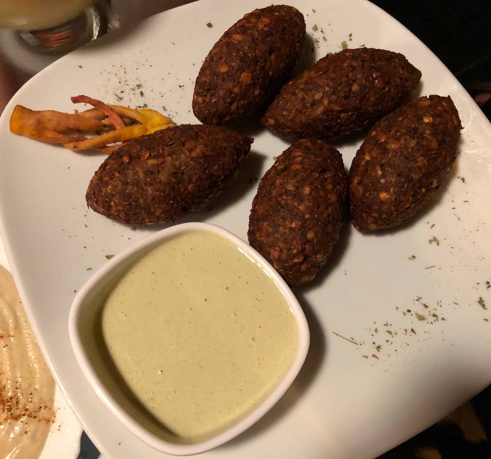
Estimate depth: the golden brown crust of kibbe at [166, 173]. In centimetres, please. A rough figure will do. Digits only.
22
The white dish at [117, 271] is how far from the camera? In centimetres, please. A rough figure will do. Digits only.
22
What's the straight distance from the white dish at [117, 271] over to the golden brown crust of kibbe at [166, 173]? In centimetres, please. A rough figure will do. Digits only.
4
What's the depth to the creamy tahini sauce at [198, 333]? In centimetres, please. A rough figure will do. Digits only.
22
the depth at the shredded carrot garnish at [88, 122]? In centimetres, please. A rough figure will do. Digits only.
25
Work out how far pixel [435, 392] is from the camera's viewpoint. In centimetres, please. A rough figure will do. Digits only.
23
